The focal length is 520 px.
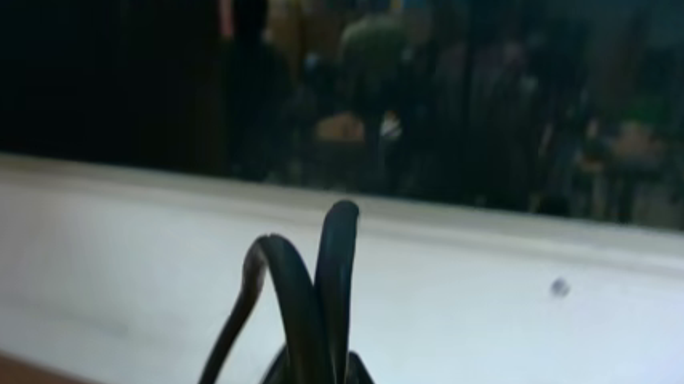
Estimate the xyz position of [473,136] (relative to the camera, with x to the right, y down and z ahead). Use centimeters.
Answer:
(16.5, -7.0, 65.9)

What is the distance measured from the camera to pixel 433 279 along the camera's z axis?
2.038 feet

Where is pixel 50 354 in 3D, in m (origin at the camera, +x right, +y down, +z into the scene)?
(-0.539, 0.301, 0.943)

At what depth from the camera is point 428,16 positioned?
0.65 m

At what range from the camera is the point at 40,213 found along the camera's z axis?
846 mm

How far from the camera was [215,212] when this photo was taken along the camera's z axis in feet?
2.34

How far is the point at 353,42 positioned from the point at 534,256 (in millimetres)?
356

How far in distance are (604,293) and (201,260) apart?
518mm

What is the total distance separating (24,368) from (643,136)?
1.07m

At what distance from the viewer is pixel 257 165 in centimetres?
78.4

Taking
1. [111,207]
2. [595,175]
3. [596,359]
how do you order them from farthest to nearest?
[111,207] → [595,175] → [596,359]

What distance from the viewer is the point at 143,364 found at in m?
0.85

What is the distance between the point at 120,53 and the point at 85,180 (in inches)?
8.39

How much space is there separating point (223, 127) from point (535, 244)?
1.560ft

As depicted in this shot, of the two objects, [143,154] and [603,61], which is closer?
[603,61]

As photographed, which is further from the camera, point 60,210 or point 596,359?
point 60,210

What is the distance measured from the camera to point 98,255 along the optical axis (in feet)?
2.70

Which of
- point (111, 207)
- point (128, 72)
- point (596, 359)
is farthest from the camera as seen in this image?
point (128, 72)

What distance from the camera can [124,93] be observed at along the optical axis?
84.5 cm

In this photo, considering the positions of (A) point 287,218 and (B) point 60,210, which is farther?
(B) point 60,210

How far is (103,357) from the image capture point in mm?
888

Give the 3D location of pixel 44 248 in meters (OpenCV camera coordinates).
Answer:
(-0.508, 0.097, 0.869)

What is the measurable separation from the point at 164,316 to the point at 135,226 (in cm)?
14.9
